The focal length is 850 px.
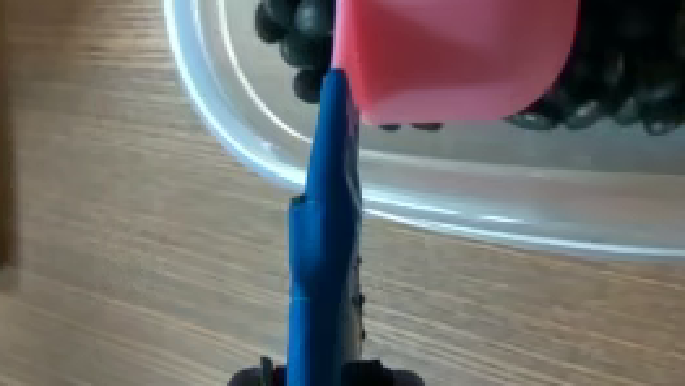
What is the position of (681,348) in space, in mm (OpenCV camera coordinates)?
(77, 35, 199)

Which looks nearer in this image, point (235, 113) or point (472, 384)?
point (235, 113)

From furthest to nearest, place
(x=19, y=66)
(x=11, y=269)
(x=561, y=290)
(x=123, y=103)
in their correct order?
(x=11, y=269)
(x=19, y=66)
(x=123, y=103)
(x=561, y=290)

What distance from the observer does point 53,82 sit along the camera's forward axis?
310mm

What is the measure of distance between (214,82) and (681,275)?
11.4cm

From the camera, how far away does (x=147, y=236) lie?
29.3 centimetres

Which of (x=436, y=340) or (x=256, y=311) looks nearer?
(x=436, y=340)

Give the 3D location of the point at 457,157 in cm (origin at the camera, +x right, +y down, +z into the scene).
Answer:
(2.1, -0.7, 15.5)

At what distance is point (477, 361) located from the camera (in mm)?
228

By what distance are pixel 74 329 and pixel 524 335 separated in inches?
7.09

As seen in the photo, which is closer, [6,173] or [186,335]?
[186,335]

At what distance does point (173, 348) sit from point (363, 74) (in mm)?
191

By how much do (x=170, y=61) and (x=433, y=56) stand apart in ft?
0.542

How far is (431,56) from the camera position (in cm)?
12.7

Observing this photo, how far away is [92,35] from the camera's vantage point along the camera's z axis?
0.966 ft

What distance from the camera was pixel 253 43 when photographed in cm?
17.0

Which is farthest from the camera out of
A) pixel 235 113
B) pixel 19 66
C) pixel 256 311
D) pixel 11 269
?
pixel 11 269

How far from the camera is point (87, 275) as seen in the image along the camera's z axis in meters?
0.314

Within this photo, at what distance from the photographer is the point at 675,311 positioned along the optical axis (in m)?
0.197

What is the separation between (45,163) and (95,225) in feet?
0.114

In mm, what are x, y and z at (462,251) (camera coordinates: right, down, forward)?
(31, 15, 226)

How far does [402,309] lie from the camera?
0.783 ft

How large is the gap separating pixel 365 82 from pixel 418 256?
113 millimetres
